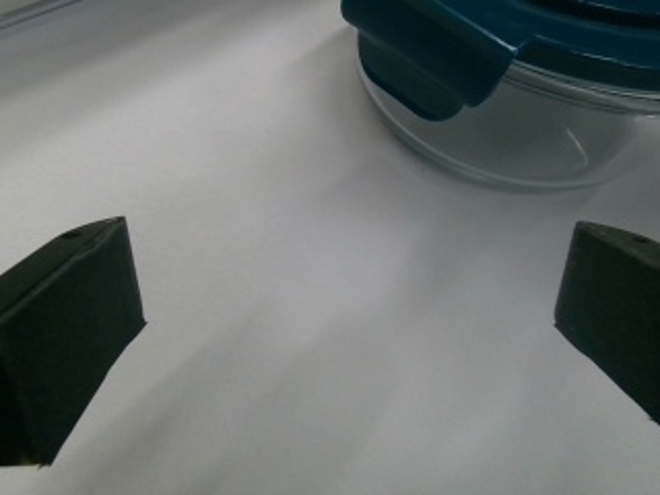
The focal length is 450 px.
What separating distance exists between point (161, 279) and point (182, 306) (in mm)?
11

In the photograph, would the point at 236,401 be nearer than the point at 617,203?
Yes

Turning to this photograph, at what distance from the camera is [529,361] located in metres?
0.132

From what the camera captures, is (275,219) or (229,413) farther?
(275,219)

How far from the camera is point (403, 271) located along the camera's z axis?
0.144m

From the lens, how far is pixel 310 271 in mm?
141

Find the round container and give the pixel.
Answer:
[549,106]

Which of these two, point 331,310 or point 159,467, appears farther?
point 331,310

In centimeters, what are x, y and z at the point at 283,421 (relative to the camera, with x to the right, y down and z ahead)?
(-1.2, 4.6, 11.7)

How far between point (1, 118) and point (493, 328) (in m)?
0.187

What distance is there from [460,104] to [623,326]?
7.1cm

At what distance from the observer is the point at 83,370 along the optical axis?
0.071 metres

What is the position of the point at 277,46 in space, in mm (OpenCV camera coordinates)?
(-23, -88, 195)

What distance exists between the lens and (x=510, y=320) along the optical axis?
0.454 ft

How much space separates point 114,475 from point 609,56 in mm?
151

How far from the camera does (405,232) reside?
0.151 metres

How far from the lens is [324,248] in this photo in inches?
5.71

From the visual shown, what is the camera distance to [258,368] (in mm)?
124
